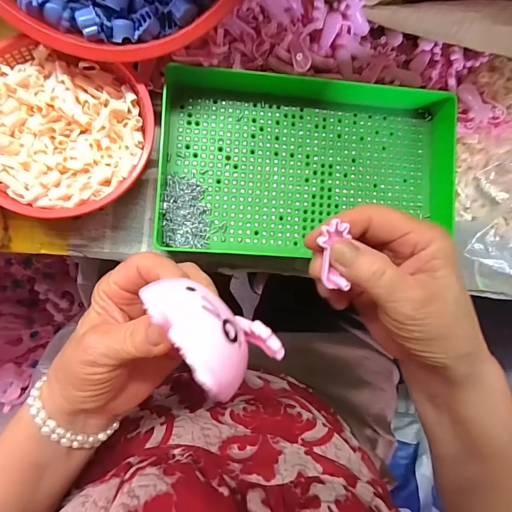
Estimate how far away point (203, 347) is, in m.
0.12
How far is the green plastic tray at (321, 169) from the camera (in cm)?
28.8
